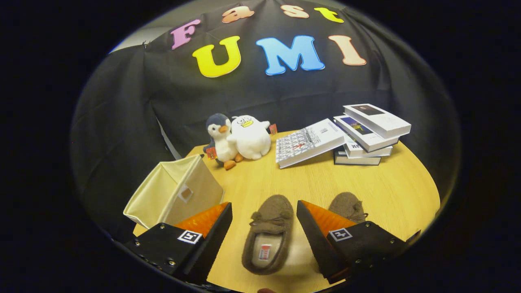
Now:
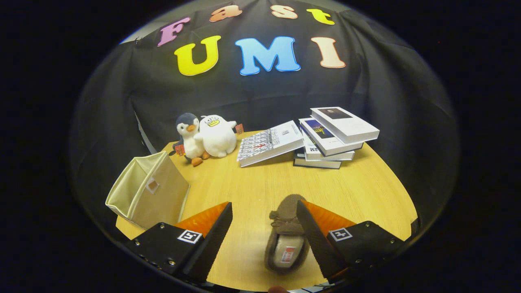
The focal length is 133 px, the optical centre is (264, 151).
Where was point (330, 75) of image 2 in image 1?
[353, 72]
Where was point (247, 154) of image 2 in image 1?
[287, 155]
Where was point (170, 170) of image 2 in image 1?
[204, 175]
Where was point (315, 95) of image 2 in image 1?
[343, 93]
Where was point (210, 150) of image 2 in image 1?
[245, 152]
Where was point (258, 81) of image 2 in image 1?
[285, 81]
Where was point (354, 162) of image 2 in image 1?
[390, 158]
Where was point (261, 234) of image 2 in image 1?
hidden
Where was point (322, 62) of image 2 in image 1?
[344, 60]
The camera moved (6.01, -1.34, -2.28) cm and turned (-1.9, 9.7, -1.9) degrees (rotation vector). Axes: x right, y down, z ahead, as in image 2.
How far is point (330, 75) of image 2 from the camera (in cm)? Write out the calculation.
In image 1: (353, 72)
Lens distortion: too large to triangulate
Estimated depth ≈ 61.4 cm
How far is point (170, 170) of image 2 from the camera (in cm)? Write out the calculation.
In image 1: (204, 175)
Lens distortion: too large to triangulate
Estimated depth ≈ 32.9 cm
